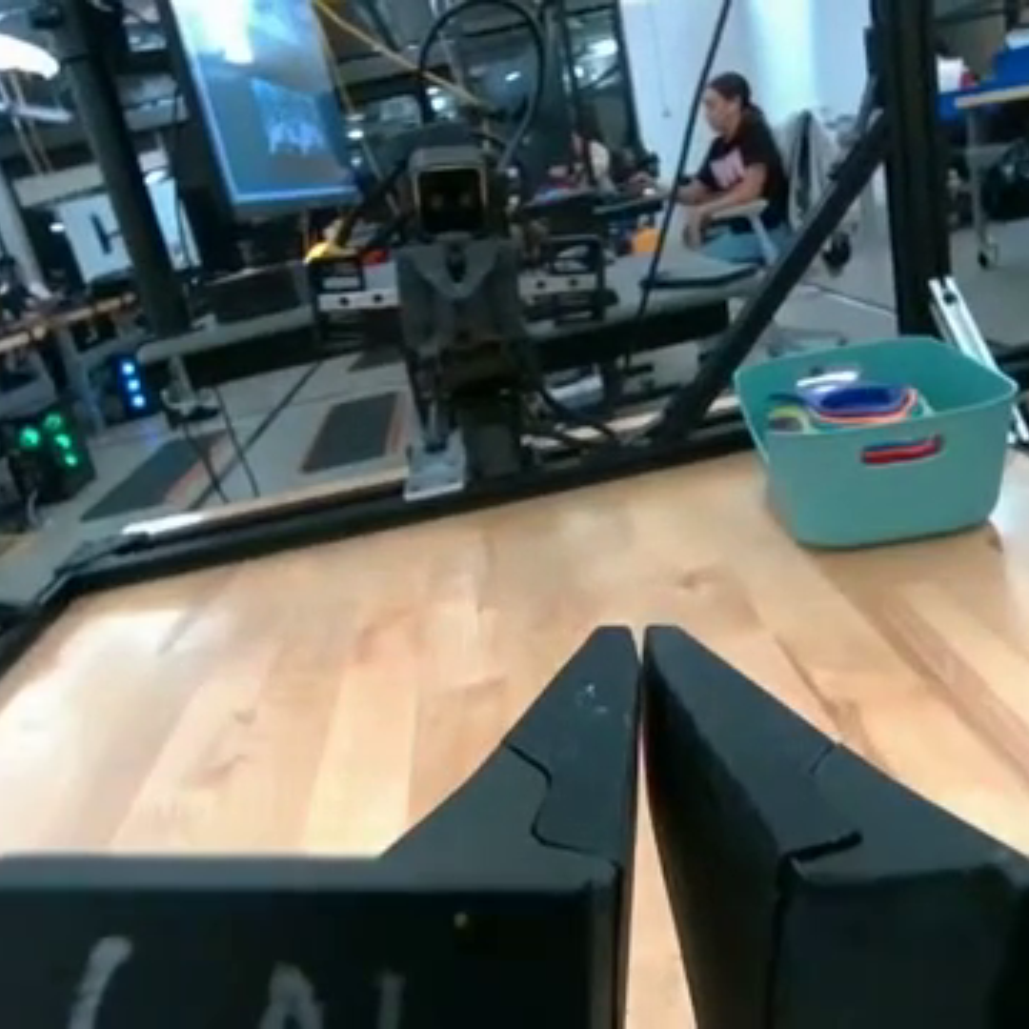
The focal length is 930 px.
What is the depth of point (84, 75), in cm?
107.4
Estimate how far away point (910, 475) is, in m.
0.52
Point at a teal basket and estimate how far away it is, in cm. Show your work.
Position in the image: (853, 501)
Edge pixels: (765, 461), (1011, 421)
Span in pixels = √((1011 − 765)² + (461 − 421)²) = 249 px
Physical span ≈ 13.7 cm
Distance from the camera = focal length × physical span ÷ span in pixels = 930 × 13.7 ÷ 249 = 51.2 cm
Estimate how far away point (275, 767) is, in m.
0.46
